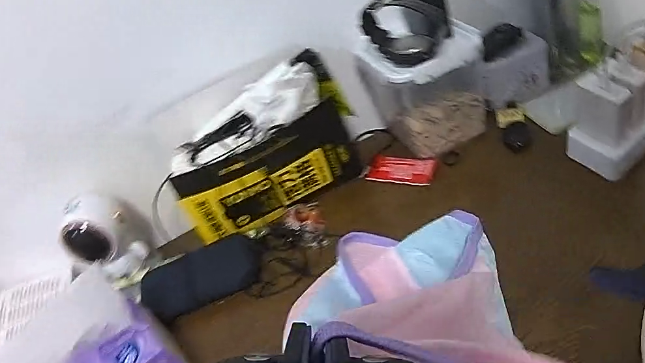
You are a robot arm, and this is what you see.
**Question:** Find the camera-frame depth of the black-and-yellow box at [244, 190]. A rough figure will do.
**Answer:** 49cm

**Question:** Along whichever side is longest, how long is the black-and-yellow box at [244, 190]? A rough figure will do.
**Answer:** 19cm

